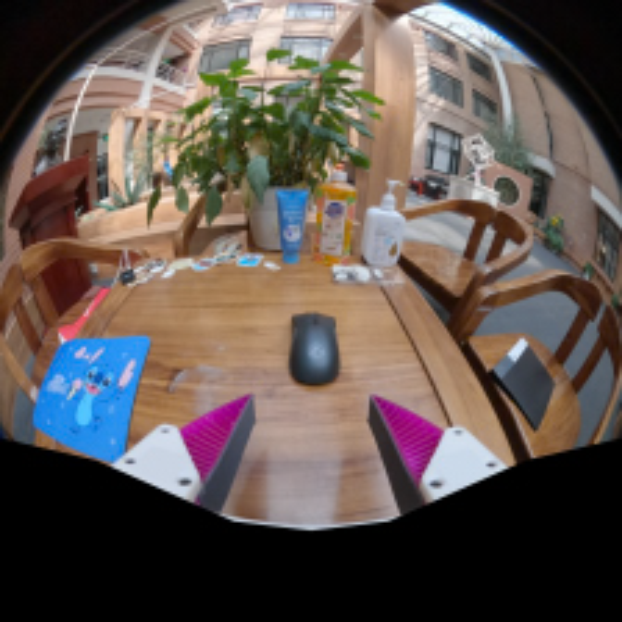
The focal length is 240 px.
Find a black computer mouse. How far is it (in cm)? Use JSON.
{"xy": [315, 356], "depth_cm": 27.2}
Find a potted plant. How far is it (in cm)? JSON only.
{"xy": [248, 143], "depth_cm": 68.3}
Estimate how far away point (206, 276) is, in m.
0.467
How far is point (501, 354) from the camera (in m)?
0.542
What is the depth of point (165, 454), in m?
0.074
